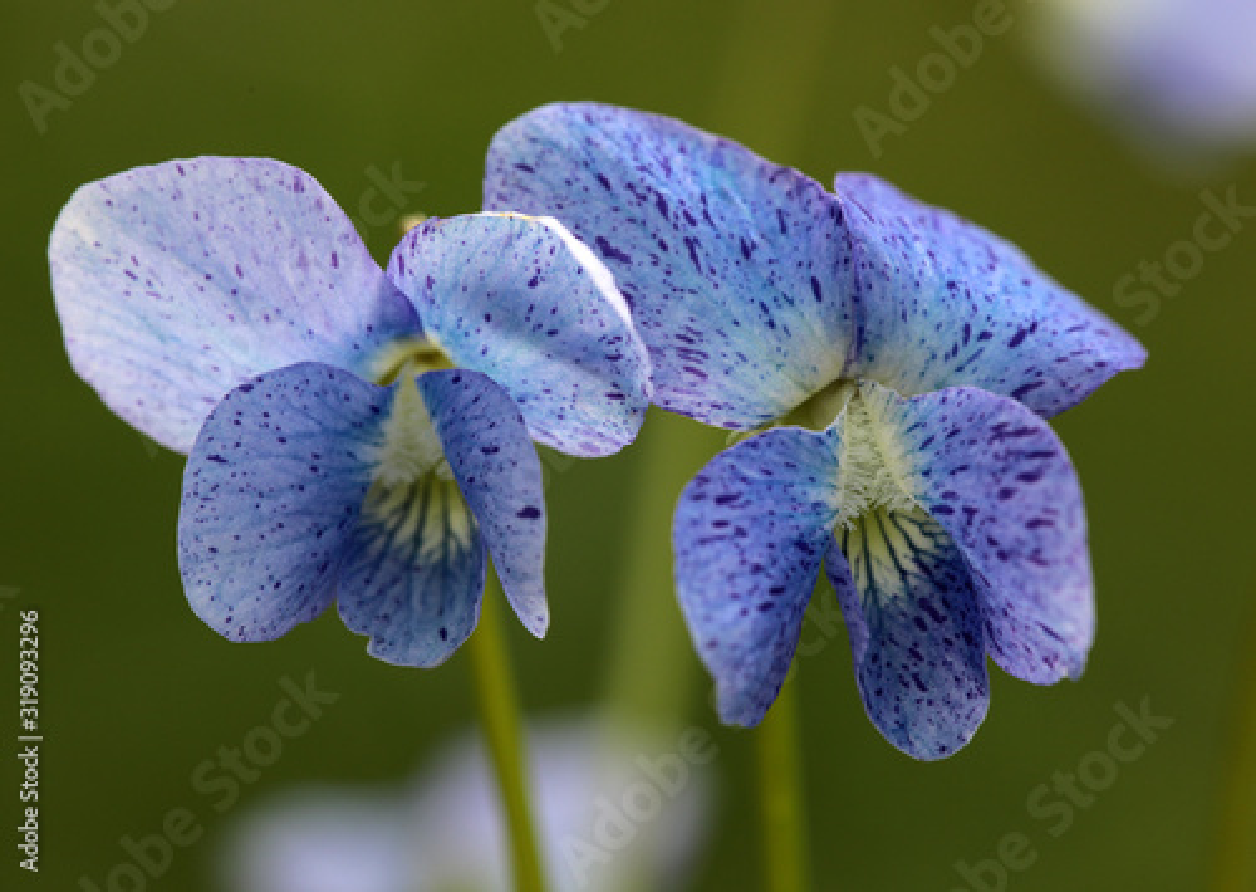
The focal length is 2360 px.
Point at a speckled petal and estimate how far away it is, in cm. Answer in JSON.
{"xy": [694, 252], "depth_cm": 9.7}
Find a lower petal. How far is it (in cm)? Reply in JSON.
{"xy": [754, 559], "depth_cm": 9.4}
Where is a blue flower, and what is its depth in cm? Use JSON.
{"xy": [842, 410], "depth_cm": 10.1}
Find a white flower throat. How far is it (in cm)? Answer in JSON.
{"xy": [870, 458], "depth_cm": 10.0}
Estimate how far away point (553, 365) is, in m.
0.097
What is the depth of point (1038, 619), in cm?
9.2
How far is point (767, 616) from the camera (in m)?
0.093
